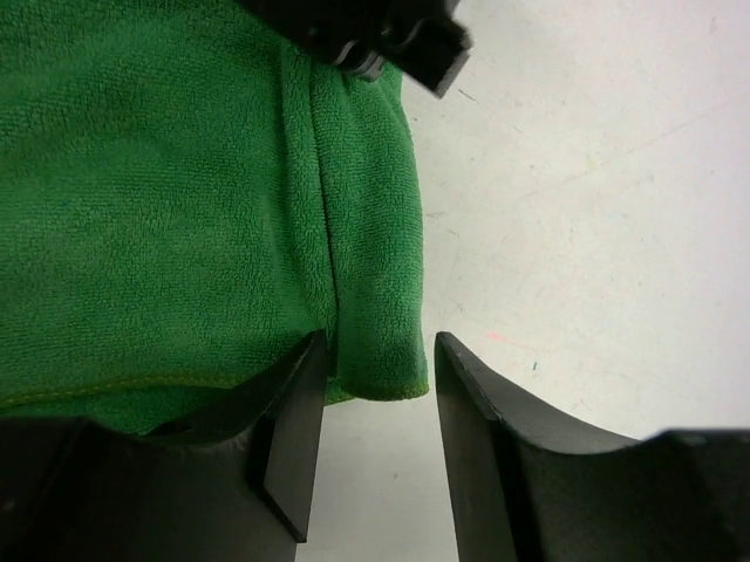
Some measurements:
Relative to the jaws, the side-to-side position of the green towel @ (209, 193) is 2.2 in to the left.
For the fingertips to be even with the green towel @ (209, 193), the arm must advance 1.5 in.
